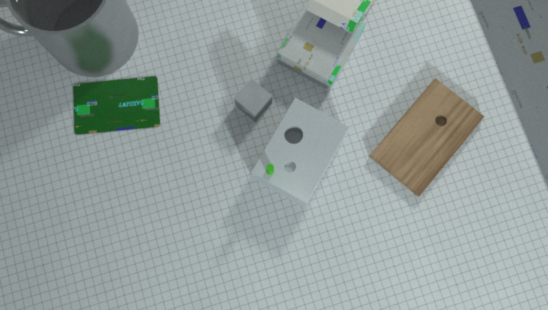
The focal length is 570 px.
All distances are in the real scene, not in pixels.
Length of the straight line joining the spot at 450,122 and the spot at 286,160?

0.169 meters

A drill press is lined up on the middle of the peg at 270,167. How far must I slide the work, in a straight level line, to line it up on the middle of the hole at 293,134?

0.041 meters

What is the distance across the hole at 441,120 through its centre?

0.012 meters

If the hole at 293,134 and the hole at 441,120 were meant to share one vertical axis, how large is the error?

0.148 meters

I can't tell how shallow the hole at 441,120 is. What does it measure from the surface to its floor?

0.007 meters

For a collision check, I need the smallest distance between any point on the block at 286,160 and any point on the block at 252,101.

0.021 meters

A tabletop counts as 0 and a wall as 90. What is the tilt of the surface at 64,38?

90 degrees

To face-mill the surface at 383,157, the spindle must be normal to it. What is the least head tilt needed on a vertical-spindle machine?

0 degrees

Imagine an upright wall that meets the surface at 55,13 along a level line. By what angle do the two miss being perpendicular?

90 degrees

